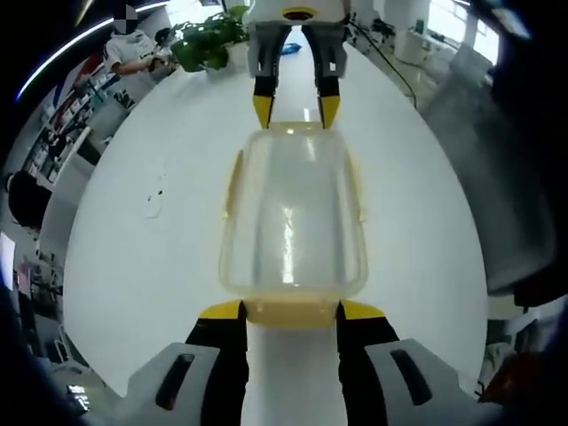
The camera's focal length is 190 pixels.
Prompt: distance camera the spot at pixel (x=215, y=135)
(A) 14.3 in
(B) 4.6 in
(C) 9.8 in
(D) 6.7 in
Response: A

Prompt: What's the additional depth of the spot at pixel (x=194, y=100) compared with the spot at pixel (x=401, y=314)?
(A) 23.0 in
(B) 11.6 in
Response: B

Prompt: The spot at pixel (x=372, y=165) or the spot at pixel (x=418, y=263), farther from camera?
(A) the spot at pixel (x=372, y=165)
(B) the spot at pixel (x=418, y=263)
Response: A

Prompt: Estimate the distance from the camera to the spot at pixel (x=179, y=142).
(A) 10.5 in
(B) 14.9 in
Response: B

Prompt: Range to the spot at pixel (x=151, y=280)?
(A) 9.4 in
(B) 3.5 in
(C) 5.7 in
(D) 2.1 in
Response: A

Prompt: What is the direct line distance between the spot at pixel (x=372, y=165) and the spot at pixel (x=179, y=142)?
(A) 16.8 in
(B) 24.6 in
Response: A

